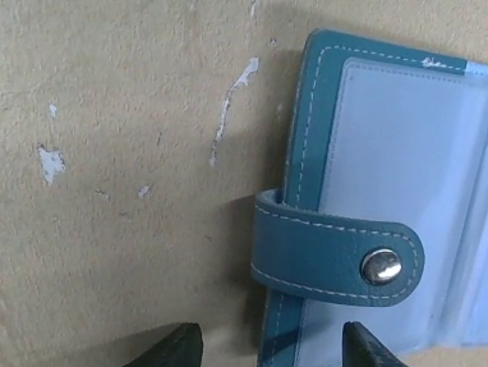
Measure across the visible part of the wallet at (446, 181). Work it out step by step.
Real size ≈ 9.9 cm
Opposite edges: (410, 350), (472, 61)
Size in the image = √((472 - 410)² + (350 - 61)²) = 296 px
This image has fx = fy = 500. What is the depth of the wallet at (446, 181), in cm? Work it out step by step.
Depth = focal length · real size / size in the image = 500 · 9.9 / 296 = 16.7 cm
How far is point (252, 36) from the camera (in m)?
0.127
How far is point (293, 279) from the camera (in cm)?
12.1
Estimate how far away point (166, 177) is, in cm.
13.1
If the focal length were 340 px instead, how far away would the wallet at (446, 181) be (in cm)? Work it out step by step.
Depth = focal length · real size / size in the image = 340 · 9.9 / 296 = 11.4 cm
